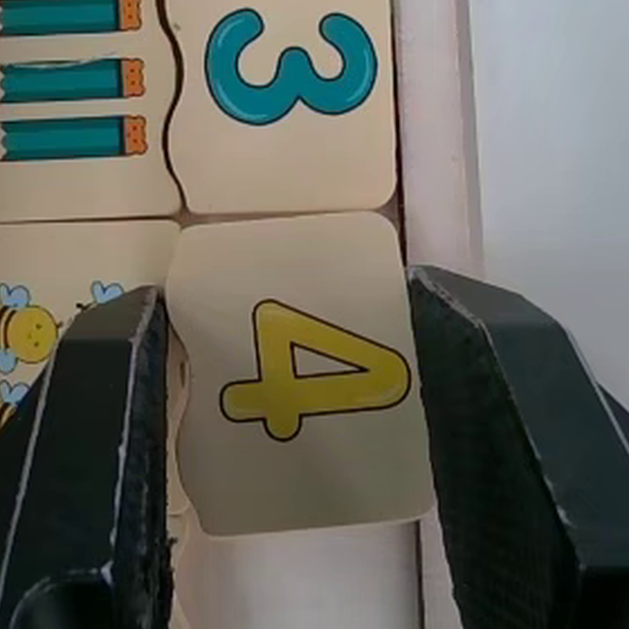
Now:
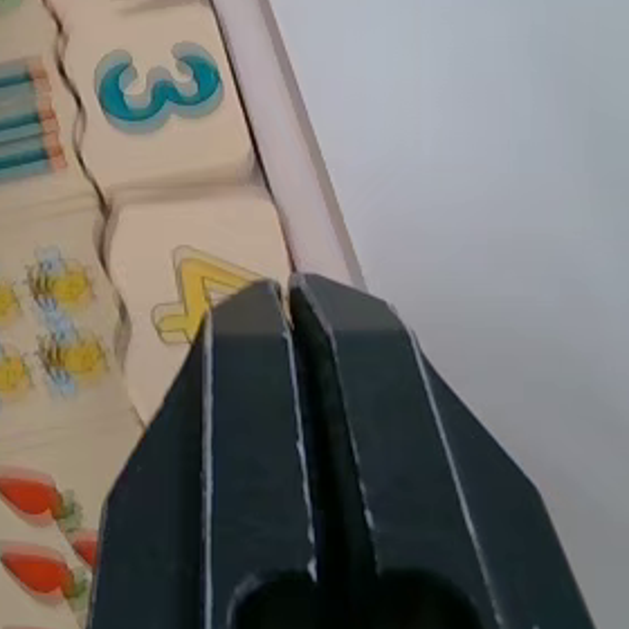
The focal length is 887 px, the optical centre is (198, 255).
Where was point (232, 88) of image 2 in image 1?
[387, 75]
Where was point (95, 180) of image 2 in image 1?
[180, 183]
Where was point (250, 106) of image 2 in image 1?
[405, 101]
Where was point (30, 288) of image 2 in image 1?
hidden
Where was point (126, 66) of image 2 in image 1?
[249, 18]
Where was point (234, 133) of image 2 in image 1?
[374, 150]
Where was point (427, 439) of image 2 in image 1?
on the gripper
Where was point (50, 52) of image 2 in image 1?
out of view
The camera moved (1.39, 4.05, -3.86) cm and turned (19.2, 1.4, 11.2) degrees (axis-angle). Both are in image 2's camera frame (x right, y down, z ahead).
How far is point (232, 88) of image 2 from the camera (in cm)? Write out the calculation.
Match in image 1: (387, 75)
Lens distortion: small
Corrected for the turn = (387, 75) rotated by (-19.2, -1.4, -11.2) degrees = (352, 343)
Parallax in y = 343 − 88 = 255 px
Pixels from centre = 343 − 255 = 88 px
Depth = (focal length × move down − pixels from centre × move ahead) ÷ parallax = (887 × 4.05 − 88 × (-3.86)) ÷ 255 = (3592.35 − (-339.68)) ÷ 255 = 3932.03 ÷ 255 = 15.4 cm
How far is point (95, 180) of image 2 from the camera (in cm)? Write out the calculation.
Match in image 1: (180, 183)
Lens distortion: small
Corrected for the turn = (180, 183) rotated by (-19.2, -1.4, -11.2) degrees = (173, 491)
Parallax in y = 491 − 180 = 311 px
Pixels from centre = 491 − 255 = 236 px
Depth = (focal length × move down − pixels from centre × move ahead) ÷ parallax = (887 × 4.05 − 236 × (-3.86)) ÷ 311 = (3592.35 − (-910.96)) ÷ 311 = 4503.31 ÷ 311 = 14.5 cm
